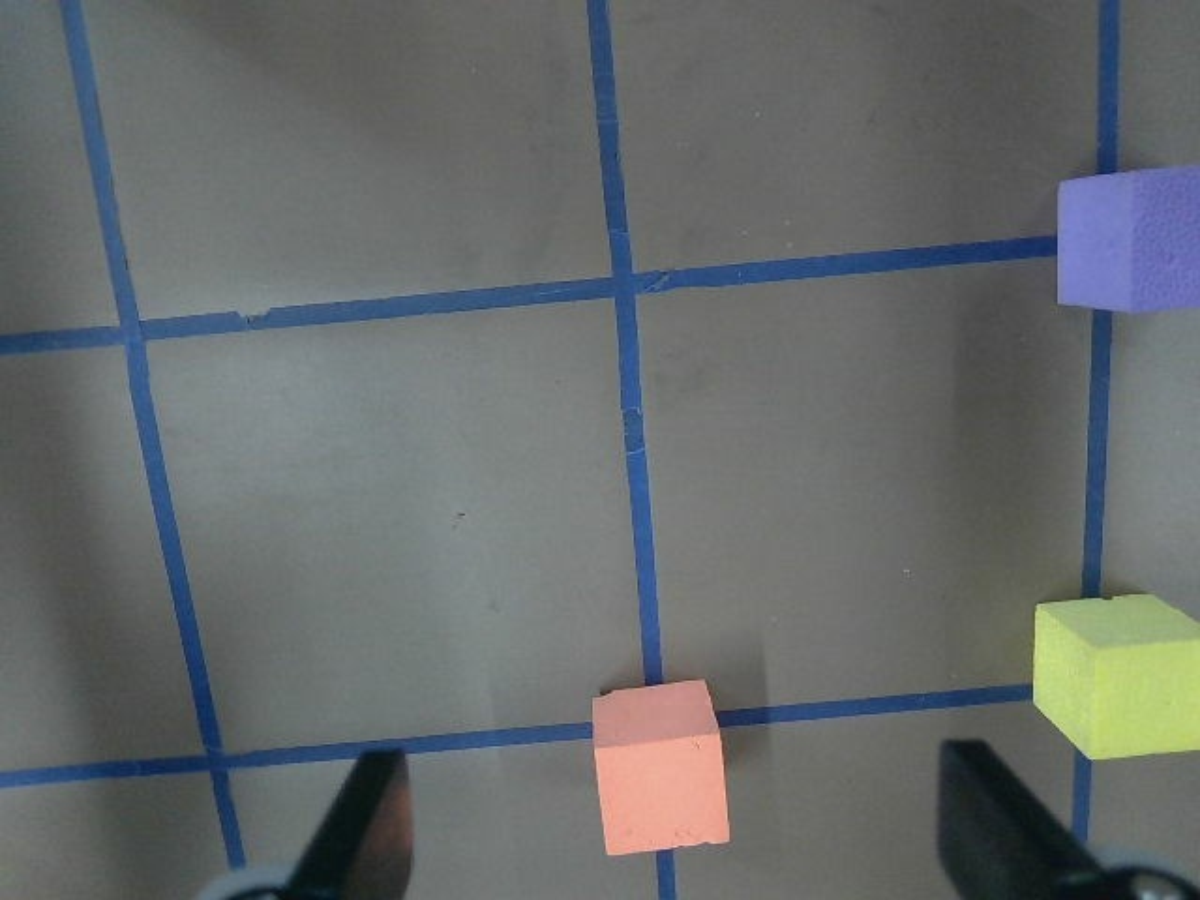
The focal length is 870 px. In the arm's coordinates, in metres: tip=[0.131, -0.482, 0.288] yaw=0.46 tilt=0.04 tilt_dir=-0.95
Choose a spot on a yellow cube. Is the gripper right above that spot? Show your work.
Yellow cube: pixel (1122, 675)
Where the gripper would land: (624, 476)
Error right in the picture ≈ 0.233 m
Error up in the picture ≈ -0.092 m
Picture right, in the arm's axes = (cos(yaw), sin(yaw)) = (cos(0.46), sin(0.46)) = (0.896, 0.444)
Picture up, in the arm's axes = (-sin(yaw), cos(yaw)) = (-0.444, 0.896)
Move = error right · picture right + error up · picture up = 0.233 · (0.896, 0.444) + (-0.092) · (-0.444, 0.896) = (0.250, 0.021) m
Target = tip + move = (0.131, -0.482) + (0.250, 0.021) = (0.381, -0.461) m
Length of the move = √(0.250² + 0.021²) = 0.251 m
Lined up (within 0.02 m)? 0.251 ≥ 0.02, so no
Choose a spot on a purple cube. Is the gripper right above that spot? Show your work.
Purple cube: pixel (1129, 235)
Where the gripper would land: (624, 476)
Error right in the picture ≈ 0.215 m
Error up in the picture ≈ 0.111 m
Picture right, in the arm's axes = (cos(yaw), sin(yaw)) = (cos(0.46), sin(0.46)) = (0.896, 0.444)
Picture up, in the arm's axes = (-sin(yaw), cos(yaw)) = (-0.444, 0.896)
Move = error right · picture right + error up · picture up = 0.215 · (0.896, 0.444) + 0.111 · (-0.444, 0.896) = (0.143, 0.195) m
Target = tip + move = (0.131, -0.482) + (0.143, 0.195) = (0.274, -0.287) m
Length of the move = √(0.143² + 0.195²) = 0.242 m
Lined up (within 0.02 m)? 0.242 ≥ 0.02, so no
